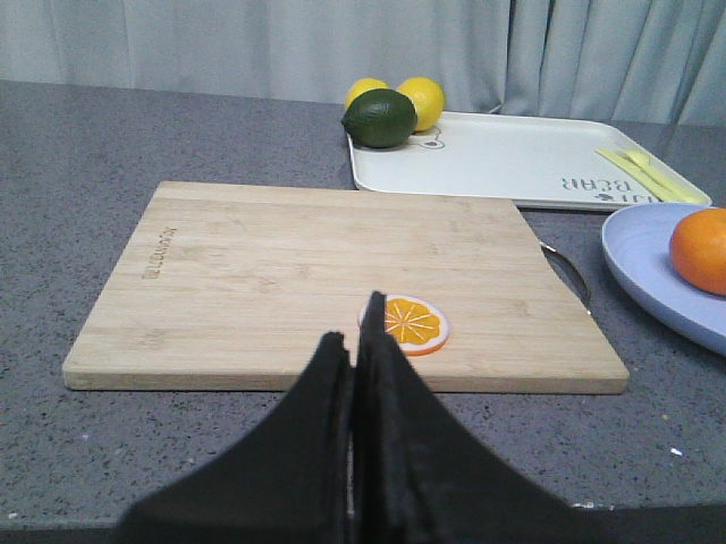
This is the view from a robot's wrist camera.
Q1. In this picture, how far from the camera is the point at <563, 339>?
A1. about 36.5 centimetres

Q2. In this picture, how far from the camera is the point at <396, 331>?
A2. about 34.8 centimetres

Q3. In this picture, how far from the camera is the point at <69, 400>?
A3. about 30.5 centimetres

Q4. In this picture, how far from the camera is the point at <635, 112>?
A4. about 86.4 centimetres

Q5. In this picture, how far from the camera is the point at <431, 224>?
A5. about 48.1 centimetres

Q6. In this picture, how far from the camera is the point at <72, 465>?
A6. about 27.2 centimetres

